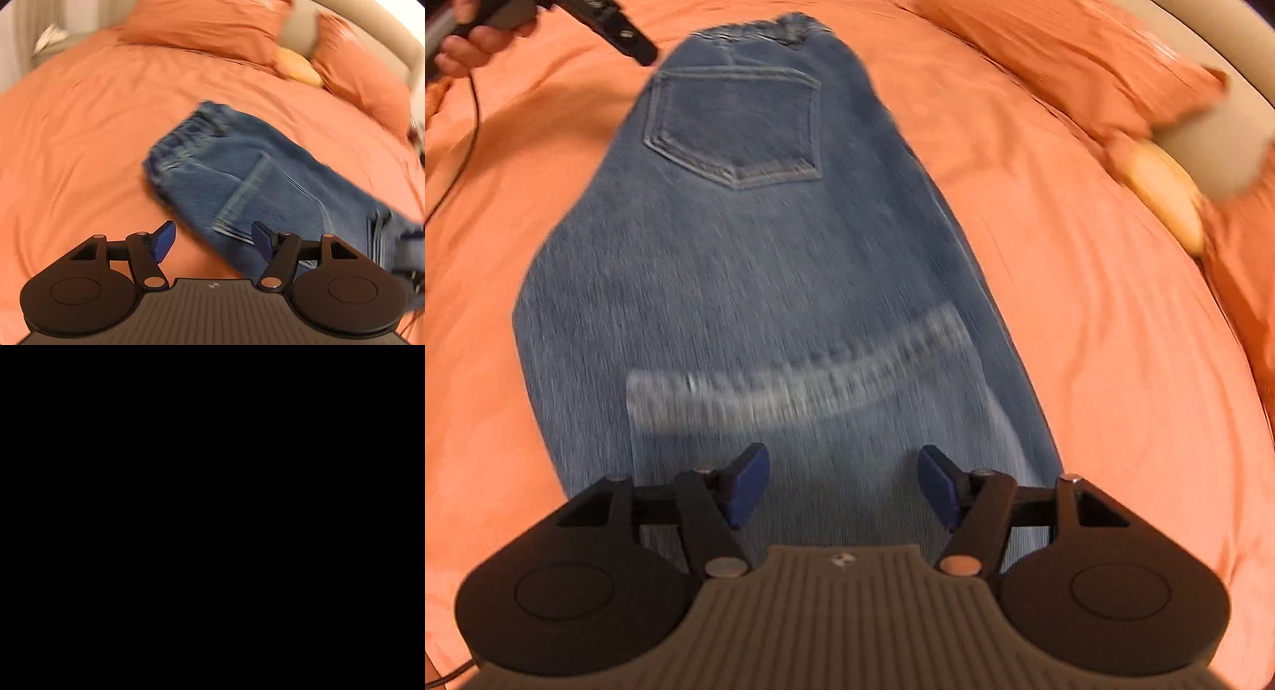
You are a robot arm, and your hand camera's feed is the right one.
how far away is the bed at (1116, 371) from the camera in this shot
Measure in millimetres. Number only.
276

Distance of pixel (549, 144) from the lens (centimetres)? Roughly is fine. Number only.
23

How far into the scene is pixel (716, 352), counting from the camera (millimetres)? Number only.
188

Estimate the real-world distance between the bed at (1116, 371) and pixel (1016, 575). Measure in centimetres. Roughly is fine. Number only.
29

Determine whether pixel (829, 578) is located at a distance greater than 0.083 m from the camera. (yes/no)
no

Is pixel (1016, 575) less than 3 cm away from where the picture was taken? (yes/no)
no

